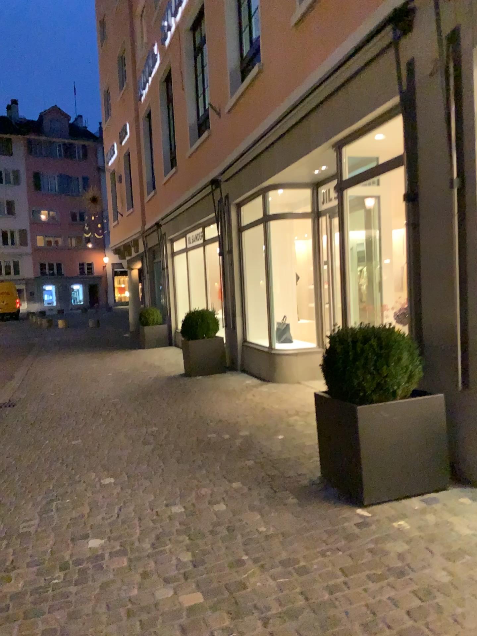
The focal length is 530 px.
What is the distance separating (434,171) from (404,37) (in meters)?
1.05

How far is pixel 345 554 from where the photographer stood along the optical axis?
2543 mm

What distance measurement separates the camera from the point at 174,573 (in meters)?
2.50

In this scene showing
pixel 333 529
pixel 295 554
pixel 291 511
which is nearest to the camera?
pixel 295 554

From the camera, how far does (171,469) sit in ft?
13.0

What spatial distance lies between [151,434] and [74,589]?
251cm

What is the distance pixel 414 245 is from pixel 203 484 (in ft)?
7.18

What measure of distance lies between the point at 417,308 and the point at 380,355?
2.20ft

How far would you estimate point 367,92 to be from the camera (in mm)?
4191

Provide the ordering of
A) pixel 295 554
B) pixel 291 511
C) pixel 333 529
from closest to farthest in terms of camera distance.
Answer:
1. pixel 295 554
2. pixel 333 529
3. pixel 291 511

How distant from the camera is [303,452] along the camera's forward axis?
4.09 meters

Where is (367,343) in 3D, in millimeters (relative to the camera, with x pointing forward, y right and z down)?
(3234, 800, 195)

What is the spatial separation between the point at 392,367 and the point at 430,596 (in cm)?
133

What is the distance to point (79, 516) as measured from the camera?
10.7 feet

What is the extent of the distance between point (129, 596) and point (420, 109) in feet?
10.9

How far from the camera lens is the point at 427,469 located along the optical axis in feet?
10.5

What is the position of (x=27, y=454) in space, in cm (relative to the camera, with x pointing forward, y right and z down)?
(470, -187, 128)

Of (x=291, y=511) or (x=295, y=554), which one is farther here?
(x=291, y=511)

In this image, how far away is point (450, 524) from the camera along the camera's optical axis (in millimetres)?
2752

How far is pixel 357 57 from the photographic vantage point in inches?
169

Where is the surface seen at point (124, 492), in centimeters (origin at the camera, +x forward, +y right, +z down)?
(359, -77, 123)
